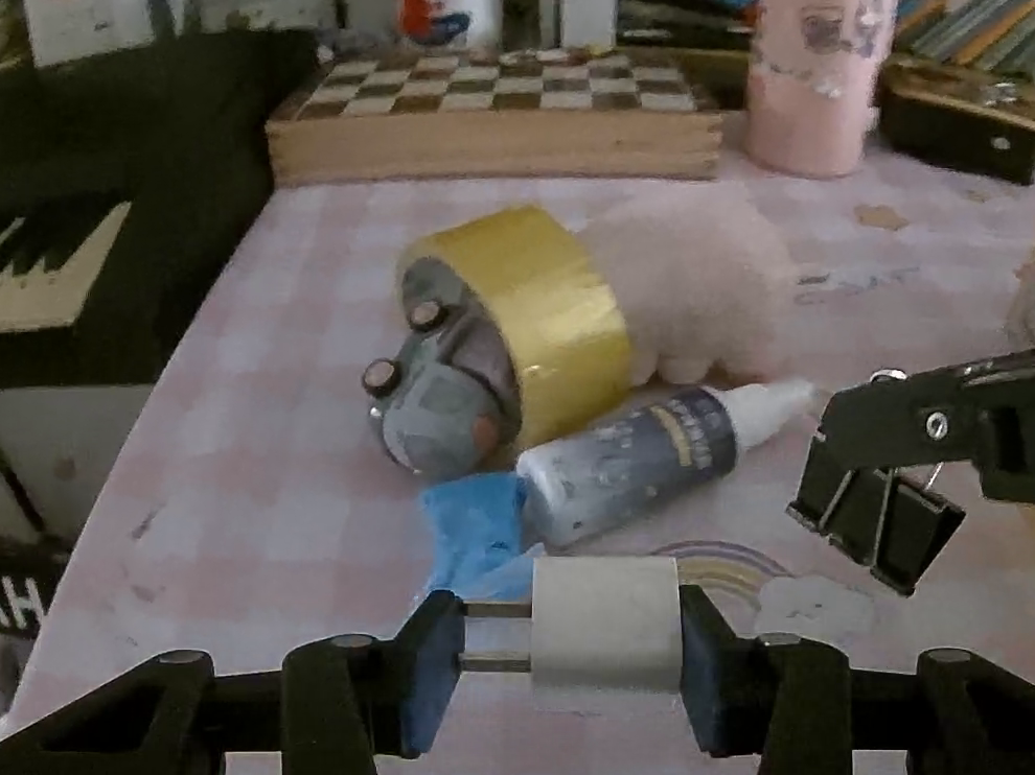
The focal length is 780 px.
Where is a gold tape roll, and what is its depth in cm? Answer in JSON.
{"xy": [530, 274], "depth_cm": 24.6}
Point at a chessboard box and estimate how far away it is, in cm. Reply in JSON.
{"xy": [519, 114], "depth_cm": 44.5}
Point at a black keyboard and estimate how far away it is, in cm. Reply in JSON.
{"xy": [31, 227], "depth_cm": 40.8}
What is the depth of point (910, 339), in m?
0.352
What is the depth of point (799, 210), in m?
0.451
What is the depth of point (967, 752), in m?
0.068
